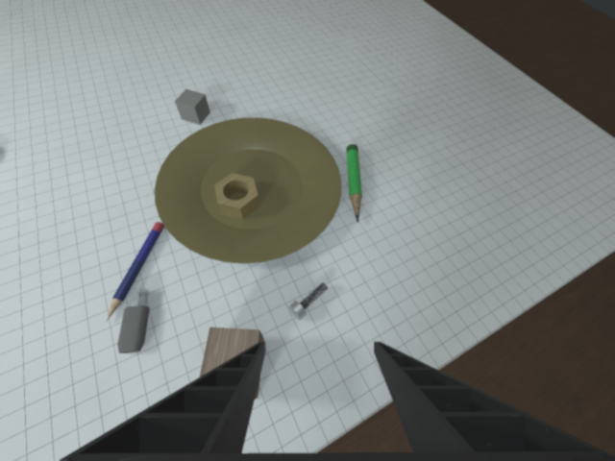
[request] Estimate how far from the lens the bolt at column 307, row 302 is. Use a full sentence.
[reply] The bolt at column 307, row 302 sits 23.2 centimeters from the camera.
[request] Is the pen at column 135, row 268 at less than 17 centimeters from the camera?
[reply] No
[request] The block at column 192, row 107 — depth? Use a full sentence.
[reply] The z-distance from the camera to the block at column 192, row 107 is 31.9 centimeters.
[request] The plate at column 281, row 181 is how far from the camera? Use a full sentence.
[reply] The camera is separated from the plate at column 281, row 181 by 30.1 centimeters.
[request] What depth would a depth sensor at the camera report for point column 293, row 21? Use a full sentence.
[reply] Measured from the camera, point column 293, row 21 is 48.1 centimeters away.
